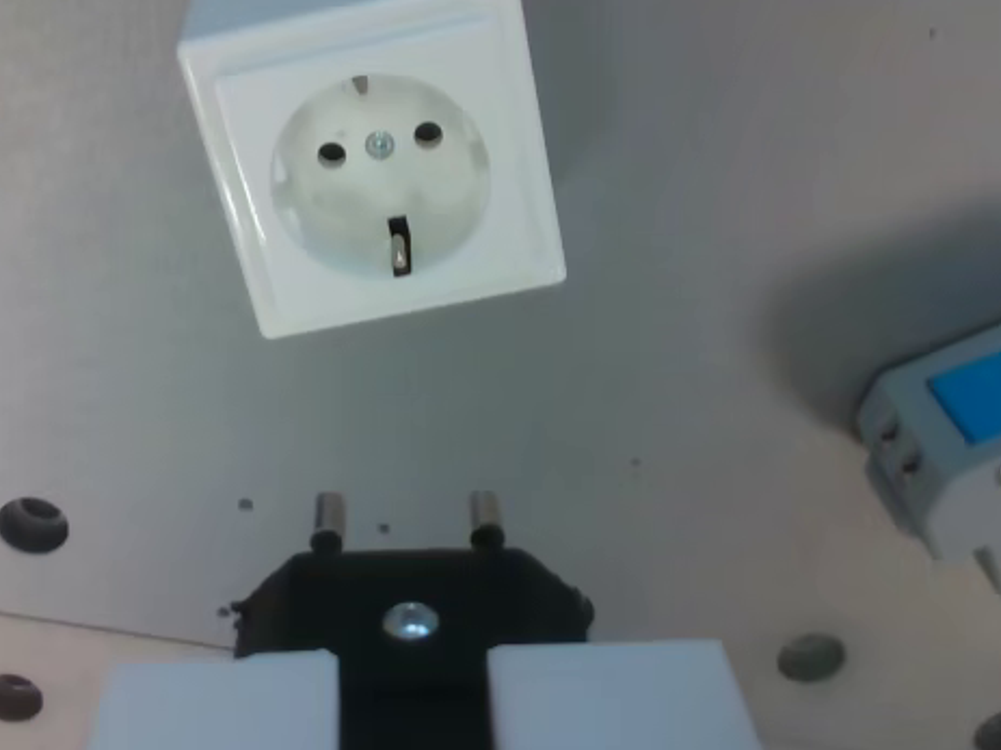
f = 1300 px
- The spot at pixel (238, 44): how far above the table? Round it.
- 5 cm
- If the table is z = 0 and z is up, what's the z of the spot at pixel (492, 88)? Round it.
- 5 cm
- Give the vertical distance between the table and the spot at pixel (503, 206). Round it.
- 5 cm
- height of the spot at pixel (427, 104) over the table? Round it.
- 4 cm
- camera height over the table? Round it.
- 27 cm
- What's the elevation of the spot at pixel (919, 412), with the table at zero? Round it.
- 2 cm
